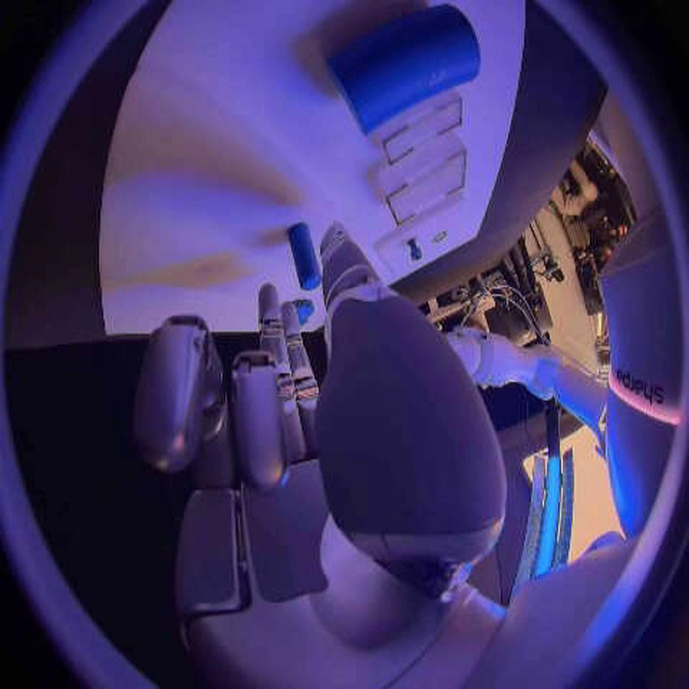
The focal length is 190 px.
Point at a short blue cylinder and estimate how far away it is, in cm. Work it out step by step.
Position in the image: (307, 266)
Opposite edges: (297, 225), (313, 289)
Size in pixels = √((313 − 297)² + (289 − 225)²) = 66 px
Physical size ≈ 4.2 cm
Depth = focal length × physical size / size in pixels = 190 × 4.2 / 66 = 12.1 cm
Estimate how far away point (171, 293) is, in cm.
13.1
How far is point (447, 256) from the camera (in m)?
0.328
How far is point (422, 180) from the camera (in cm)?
11.6
